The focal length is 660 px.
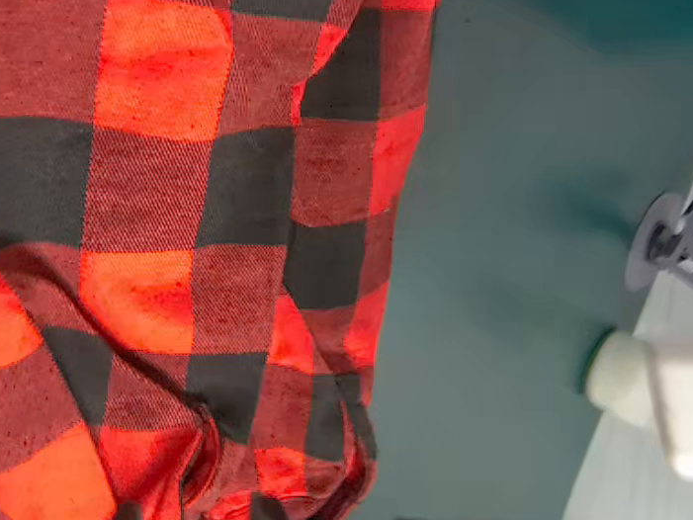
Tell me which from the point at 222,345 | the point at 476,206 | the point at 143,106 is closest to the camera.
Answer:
the point at 143,106

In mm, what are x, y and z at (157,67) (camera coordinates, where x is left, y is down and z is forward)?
(54, -51, 178)

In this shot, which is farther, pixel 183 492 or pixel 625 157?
pixel 625 157

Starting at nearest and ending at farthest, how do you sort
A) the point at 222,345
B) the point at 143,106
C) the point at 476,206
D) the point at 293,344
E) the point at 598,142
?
the point at 143,106 → the point at 222,345 → the point at 293,344 → the point at 476,206 → the point at 598,142

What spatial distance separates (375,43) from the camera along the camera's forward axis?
9.40 inches

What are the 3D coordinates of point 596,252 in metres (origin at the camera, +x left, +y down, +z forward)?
(-0.171, -0.009, 0.532)

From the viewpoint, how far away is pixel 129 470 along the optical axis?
0.768 feet

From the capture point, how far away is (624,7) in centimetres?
42.4

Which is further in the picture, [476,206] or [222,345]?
[476,206]

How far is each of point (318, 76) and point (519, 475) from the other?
437 mm

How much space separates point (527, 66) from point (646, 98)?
0.529ft

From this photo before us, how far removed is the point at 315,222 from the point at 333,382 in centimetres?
6.9

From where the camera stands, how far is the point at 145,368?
0.22 m

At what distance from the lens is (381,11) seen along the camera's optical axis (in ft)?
0.77

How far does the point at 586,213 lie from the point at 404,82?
281 millimetres

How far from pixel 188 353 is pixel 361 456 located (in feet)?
0.39

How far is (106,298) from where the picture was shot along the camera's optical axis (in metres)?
0.20

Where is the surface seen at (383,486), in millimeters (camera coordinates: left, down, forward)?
(-16, 125, 434)

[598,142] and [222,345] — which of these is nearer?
[222,345]

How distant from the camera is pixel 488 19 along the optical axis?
330 mm

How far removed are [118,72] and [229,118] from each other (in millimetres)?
40

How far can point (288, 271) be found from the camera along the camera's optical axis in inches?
10.66

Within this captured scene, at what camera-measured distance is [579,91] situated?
0.42 metres
